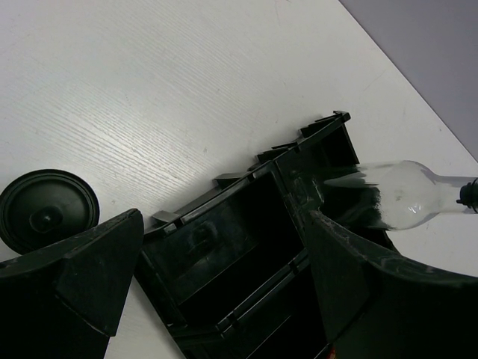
How far left or right should I steer the arm to line up with the bottle?
1: right: 14.0 centimetres
2: left: 14.0 centimetres
-> 1
How much more must the gripper move forward for its fingers to be level with the bottle?
1: 10.2 centimetres
2: 6.7 centimetres
-> 2
